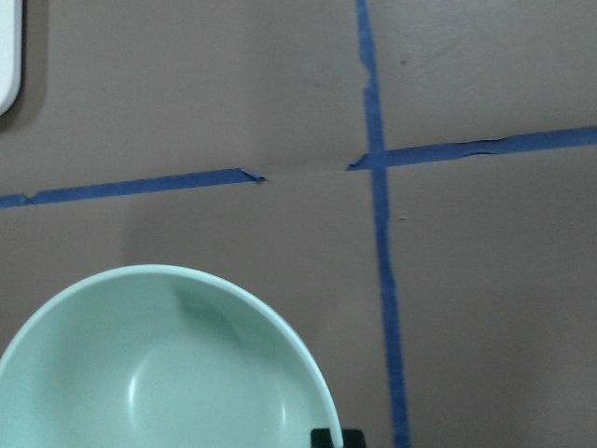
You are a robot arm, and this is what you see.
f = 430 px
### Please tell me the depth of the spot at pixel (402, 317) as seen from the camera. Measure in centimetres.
About 25.5 cm.

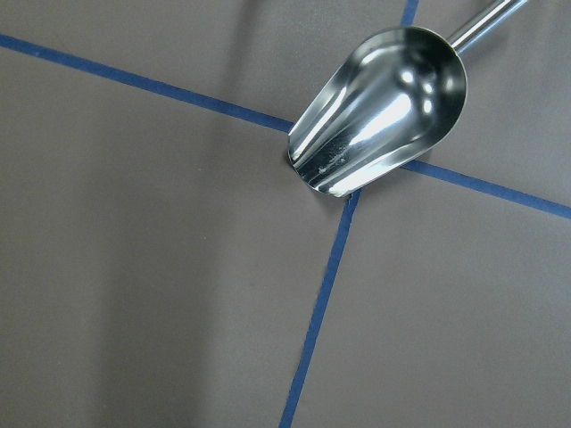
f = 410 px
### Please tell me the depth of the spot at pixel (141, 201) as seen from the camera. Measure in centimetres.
About 34.7 cm.

